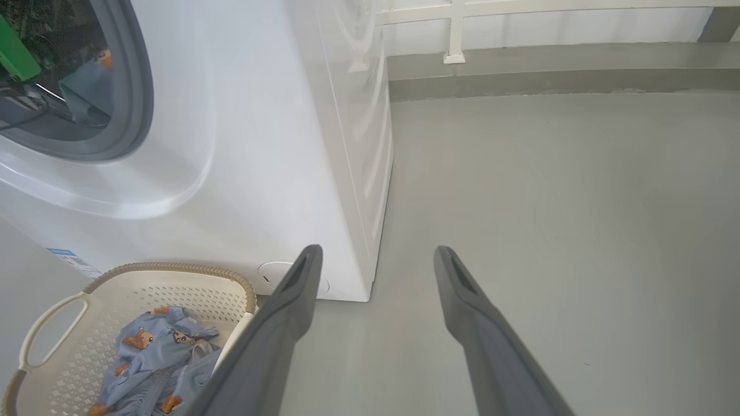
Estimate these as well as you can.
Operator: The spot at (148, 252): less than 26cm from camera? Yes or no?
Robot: no
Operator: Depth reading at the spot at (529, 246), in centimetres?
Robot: 48
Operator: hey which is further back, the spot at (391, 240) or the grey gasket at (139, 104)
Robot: spot at (391, 240)
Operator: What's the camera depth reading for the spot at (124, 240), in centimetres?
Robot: 41
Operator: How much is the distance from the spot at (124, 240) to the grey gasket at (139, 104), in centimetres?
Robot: 26
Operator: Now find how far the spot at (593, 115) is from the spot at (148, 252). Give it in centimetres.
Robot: 102
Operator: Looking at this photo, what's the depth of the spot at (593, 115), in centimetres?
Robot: 73
